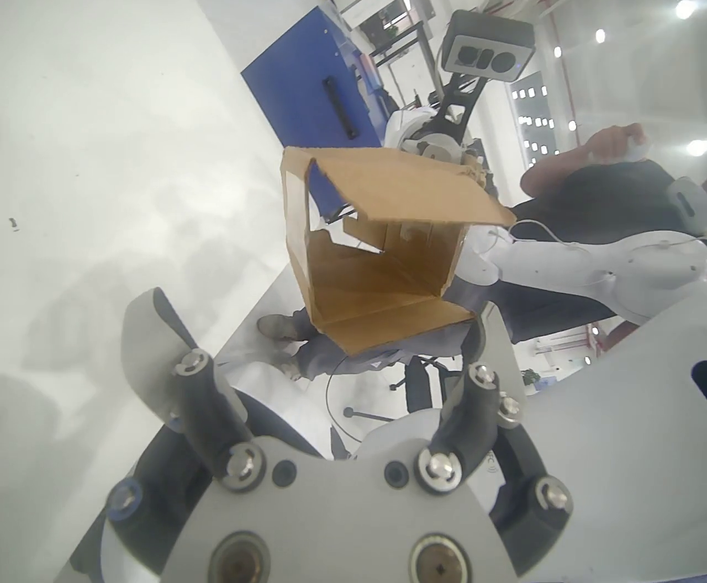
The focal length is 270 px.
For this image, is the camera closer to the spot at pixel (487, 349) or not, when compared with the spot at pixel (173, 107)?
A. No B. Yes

B

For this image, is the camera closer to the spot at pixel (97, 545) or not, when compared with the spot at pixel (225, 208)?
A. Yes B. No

A

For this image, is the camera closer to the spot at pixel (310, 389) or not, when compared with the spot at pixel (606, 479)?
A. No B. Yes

A

